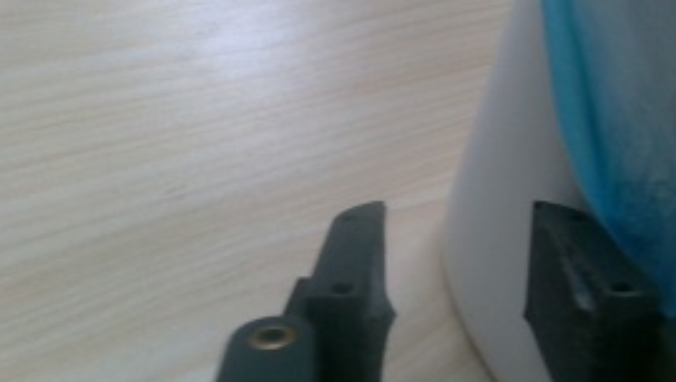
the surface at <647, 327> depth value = 0.069 meters
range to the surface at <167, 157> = 0.194 meters
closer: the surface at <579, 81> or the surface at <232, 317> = the surface at <579, 81>
